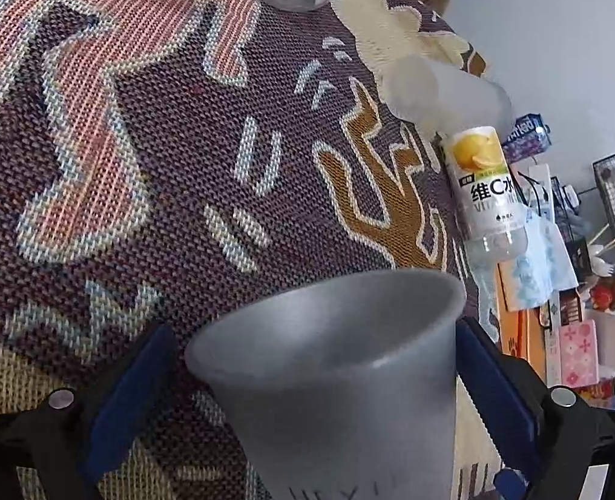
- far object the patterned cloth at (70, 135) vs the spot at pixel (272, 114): The spot at pixel (272, 114)
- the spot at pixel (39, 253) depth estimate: 9 centimetres
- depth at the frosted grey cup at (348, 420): 8 centimetres
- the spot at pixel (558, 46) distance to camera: 92 centimetres
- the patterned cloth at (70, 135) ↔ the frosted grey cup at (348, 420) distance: 13 centimetres
